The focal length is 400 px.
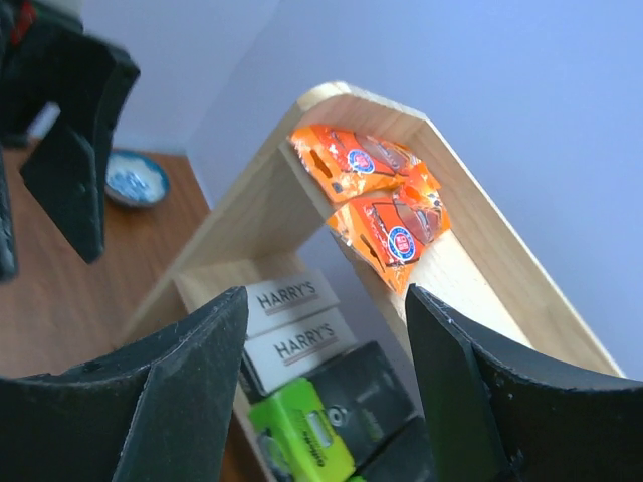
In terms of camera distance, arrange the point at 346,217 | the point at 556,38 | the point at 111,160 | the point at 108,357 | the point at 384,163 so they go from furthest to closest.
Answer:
1. the point at 111,160
2. the point at 556,38
3. the point at 384,163
4. the point at 346,217
5. the point at 108,357

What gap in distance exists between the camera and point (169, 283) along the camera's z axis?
44.5 centimetres

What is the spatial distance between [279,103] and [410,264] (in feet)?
1.725

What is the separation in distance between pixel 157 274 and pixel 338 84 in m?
0.496

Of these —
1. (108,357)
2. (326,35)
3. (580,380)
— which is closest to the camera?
(580,380)

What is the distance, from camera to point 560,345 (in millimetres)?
380

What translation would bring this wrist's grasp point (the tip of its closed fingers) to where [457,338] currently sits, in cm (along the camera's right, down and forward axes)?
(3.1, 0.4, -5.7)

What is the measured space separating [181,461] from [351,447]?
0.342 m

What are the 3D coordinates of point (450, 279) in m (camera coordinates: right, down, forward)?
(0.111, 0.030, 0.361)

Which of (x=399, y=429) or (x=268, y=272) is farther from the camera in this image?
(x=268, y=272)

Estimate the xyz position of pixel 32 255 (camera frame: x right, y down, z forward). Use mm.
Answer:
(-423, 12, 556)

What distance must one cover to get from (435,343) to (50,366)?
557 mm

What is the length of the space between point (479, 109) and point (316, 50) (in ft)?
0.999

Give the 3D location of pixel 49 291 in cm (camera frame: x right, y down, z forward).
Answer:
(-39.0, 6.2, 54.5)

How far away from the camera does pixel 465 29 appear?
0.500m

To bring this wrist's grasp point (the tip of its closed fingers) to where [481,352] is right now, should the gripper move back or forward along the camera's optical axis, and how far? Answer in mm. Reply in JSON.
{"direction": "back", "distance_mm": 67}

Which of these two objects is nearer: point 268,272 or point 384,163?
point 384,163

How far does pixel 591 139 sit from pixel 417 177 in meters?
0.210

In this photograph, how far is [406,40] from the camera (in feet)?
1.815

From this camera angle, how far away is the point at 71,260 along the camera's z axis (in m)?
0.589

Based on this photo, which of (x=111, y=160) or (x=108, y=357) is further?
(x=111, y=160)

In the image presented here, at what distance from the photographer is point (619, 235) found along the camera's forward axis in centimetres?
40.6

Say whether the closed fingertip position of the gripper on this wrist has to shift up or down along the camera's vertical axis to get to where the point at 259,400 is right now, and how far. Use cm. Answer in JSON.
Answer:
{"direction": "down", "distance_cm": 13.2}

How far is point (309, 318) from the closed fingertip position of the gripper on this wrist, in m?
0.336

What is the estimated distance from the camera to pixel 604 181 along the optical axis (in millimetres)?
411

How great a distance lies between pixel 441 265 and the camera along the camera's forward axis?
14.40 inches

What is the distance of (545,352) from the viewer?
15.33 inches
